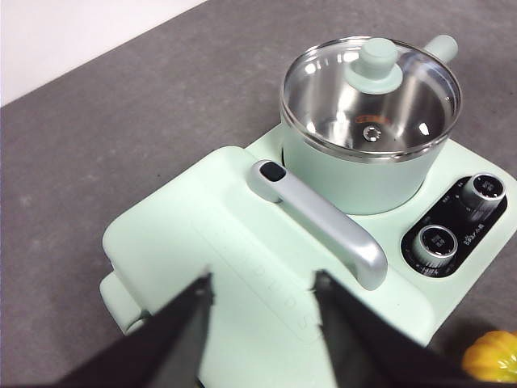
[request] Is a left pan the correct fix for the lid being off-centre?
[reply] no
[request] Sweeping a ruler's edge bottom-to-top across the picture, which object does it meet first, the knob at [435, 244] or the lid?
[reply] the knob
[request] Should the camera pan left to bring the lid to the centre of the shot?
[reply] no
[request] Cropping away the half of the image with the knob, which half would be kept, right or left?
[reply] left
[request] Facing the lens head-on, would the knob be off to your right or left?
[reply] left
